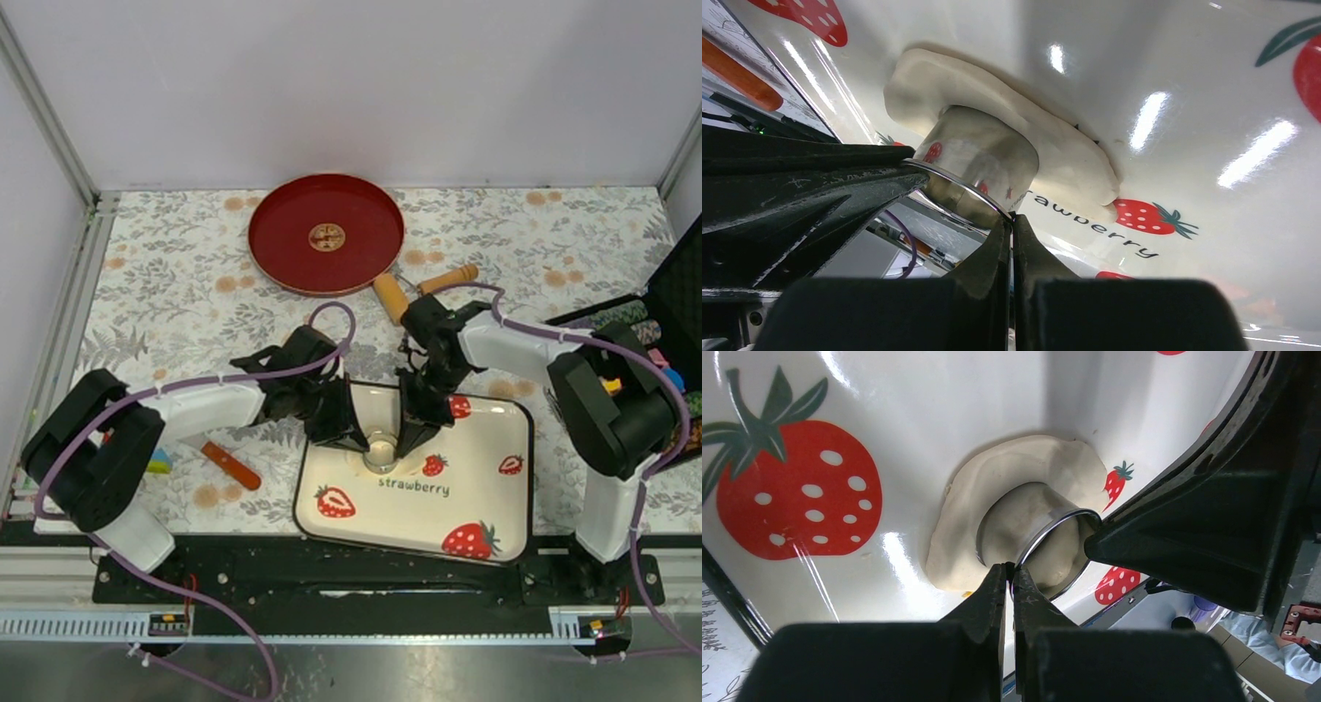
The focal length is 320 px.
Is the gap between the fingertips and the flattened dough at <954, 534> smaller than 20 millimetres? -> No.
